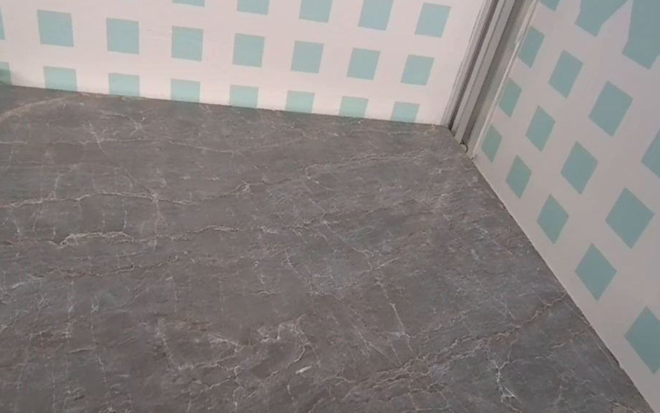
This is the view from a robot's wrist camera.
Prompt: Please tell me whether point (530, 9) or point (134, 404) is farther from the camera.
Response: point (530, 9)

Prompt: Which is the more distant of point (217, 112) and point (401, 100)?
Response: point (401, 100)

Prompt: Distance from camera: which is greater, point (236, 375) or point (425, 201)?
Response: point (425, 201)

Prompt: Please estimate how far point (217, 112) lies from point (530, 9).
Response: 0.310 m

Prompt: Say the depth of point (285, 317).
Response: 0.278 m

